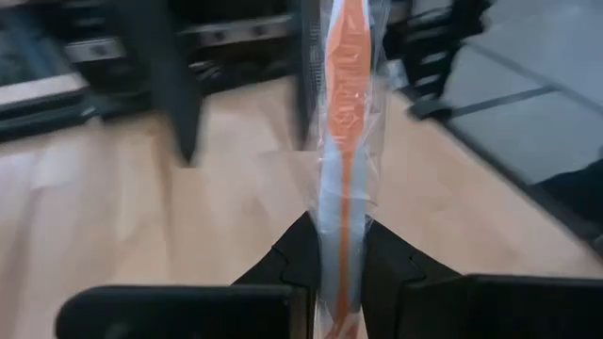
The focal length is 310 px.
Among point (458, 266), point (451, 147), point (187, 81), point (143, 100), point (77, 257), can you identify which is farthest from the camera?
point (143, 100)

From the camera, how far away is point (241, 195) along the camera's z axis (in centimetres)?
31.5

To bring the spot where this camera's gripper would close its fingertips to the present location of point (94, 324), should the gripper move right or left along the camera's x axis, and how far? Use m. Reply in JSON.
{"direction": "left", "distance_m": 0.036}

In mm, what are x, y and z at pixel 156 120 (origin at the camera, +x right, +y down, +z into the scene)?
(-204, -72, 422)

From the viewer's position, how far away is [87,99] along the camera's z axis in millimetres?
426

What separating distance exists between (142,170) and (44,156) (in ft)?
0.460

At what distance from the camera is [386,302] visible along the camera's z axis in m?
0.069

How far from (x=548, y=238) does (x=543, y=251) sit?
0.017 meters

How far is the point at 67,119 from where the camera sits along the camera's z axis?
1.355 feet

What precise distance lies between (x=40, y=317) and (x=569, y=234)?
0.443m

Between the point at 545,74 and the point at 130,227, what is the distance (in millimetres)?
2436

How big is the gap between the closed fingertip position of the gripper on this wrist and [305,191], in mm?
206

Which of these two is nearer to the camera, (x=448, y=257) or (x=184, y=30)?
(x=184, y=30)

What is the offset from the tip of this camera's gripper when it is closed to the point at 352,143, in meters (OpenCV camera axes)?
(0.003, -0.027, -0.025)

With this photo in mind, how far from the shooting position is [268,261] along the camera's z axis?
0.069 m

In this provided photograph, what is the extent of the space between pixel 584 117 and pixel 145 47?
83.34 inches

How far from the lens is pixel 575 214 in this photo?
0.280m

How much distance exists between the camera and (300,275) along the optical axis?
0.063 meters

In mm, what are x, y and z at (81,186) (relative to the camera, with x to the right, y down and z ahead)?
(-246, 16, 334)

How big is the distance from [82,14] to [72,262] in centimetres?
22.0

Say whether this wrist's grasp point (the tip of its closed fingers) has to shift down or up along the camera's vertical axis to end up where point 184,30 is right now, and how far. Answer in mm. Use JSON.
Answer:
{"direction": "up", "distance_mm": 80}

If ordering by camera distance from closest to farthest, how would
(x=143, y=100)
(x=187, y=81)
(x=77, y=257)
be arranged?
(x=187, y=81)
(x=77, y=257)
(x=143, y=100)

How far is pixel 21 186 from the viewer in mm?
338

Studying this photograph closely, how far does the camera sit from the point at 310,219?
96 millimetres

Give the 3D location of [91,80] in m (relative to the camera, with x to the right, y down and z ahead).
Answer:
(-0.112, -0.048, 0.159)

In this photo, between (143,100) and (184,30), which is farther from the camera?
(143,100)
